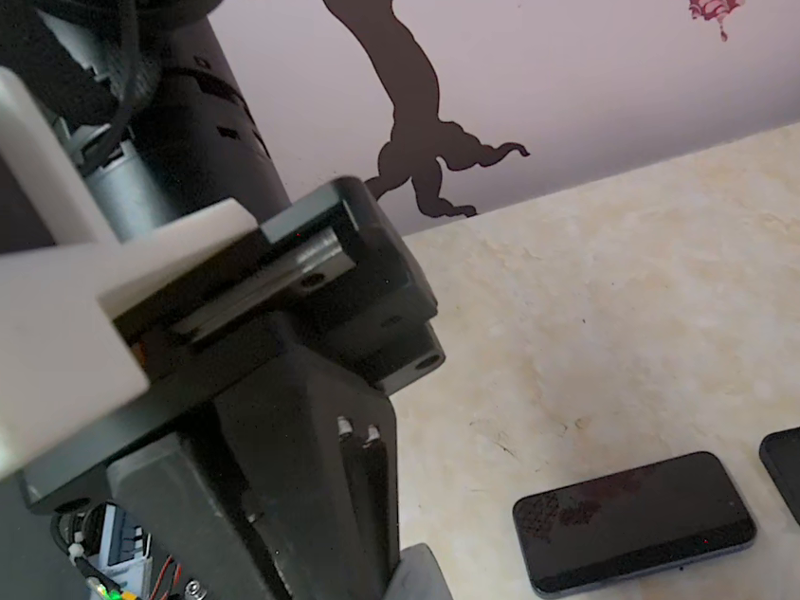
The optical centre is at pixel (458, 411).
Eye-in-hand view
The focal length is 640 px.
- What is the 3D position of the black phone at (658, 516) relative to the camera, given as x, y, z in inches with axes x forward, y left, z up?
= (16.5, -5.7, -2.9)
